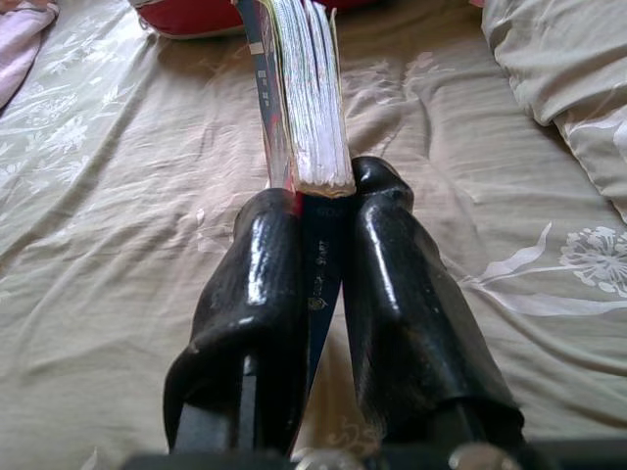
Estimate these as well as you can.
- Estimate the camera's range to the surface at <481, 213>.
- 13.4 inches
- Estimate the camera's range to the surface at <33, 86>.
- 29.6 inches
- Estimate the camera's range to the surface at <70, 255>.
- 17.1 inches
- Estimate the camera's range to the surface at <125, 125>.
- 23.0 inches
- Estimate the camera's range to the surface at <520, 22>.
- 16.2 inches
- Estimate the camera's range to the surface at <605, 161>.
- 11.6 inches
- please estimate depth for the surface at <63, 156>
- 22.5 inches
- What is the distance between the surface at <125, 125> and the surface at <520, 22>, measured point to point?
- 21.1 inches
